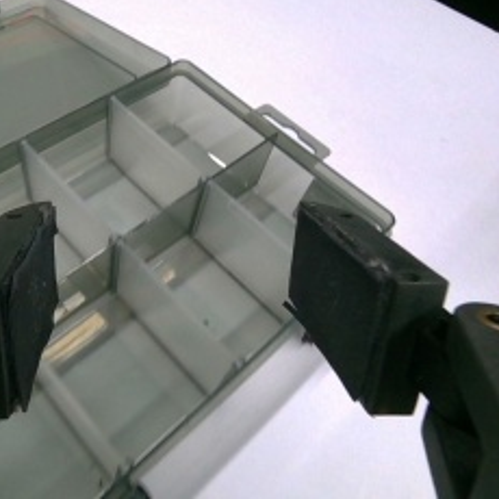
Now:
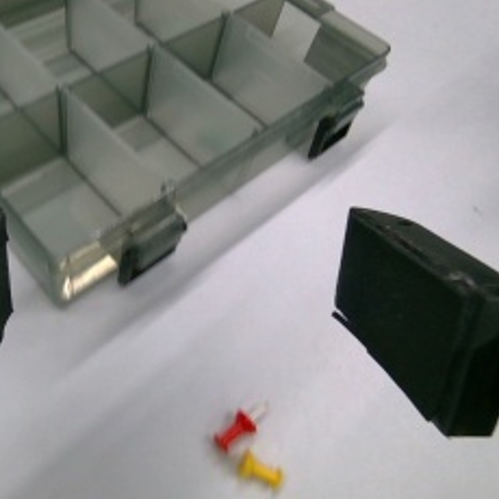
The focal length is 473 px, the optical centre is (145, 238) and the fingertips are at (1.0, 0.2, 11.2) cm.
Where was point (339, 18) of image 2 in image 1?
[335, 172]
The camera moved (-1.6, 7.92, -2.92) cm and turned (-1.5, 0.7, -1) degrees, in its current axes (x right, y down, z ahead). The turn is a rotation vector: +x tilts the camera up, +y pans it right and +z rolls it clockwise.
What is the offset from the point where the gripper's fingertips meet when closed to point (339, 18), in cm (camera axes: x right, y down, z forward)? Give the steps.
Match in image 1: (335, 172)
Lens distortion: small
Corrected for the turn = (335, 172) rotated by (1.5, -0.7, 1) degrees = (330, 163)
Parallax in y = 163 - 18 = 145 px
Pixels from centre = 163 - 238 = -75 px
Depth = (focal length * move down - pixels from centre * move ahead) / parallax = (473 * 7.92 - (-75) * (-2.92)) / 145 = (3746.16 - 219) / 145 = 3527.16 / 145 = 24.3 cm
Right of the camera ≈ 10.1 cm
Down from the camera ≈ -11.5 cm
From the fingertips = (right, down, depth) - fingertips = (10.1, -11.5, 24.3) - (1.0, 0.2, 11.2) = (9.1, -11.7, 13.1) cm
Would closing now pinch that exact spot? no
